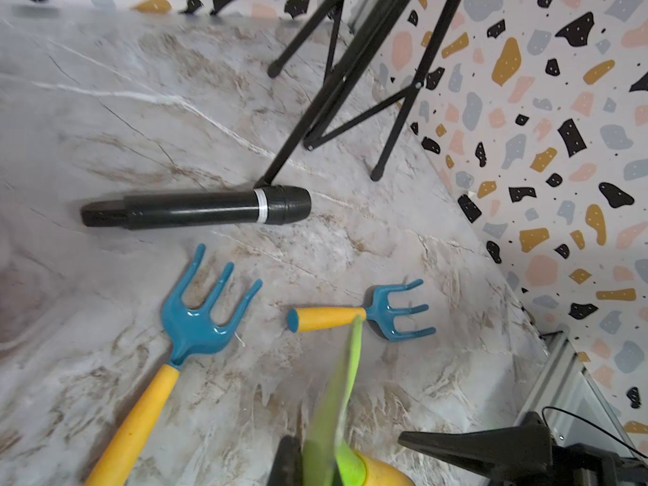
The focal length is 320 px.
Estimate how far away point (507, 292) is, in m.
0.59
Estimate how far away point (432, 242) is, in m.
0.53
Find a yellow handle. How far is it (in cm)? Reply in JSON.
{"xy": [113, 468], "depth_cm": 23.5}
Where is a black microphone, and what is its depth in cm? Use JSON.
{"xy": [270, 205], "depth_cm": 35.5}
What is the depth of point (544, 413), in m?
0.50
